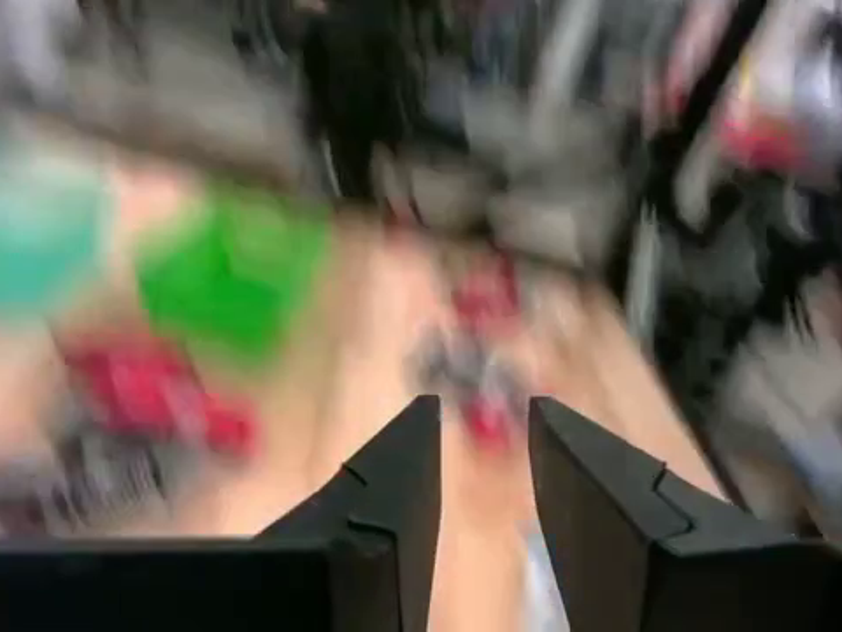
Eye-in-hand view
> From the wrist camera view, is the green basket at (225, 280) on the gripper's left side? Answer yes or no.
Yes.
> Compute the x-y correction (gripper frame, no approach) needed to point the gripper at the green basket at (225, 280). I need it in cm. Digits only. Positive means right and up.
[-18.2, -7.1]
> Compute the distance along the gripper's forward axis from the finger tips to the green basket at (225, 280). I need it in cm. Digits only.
34.8
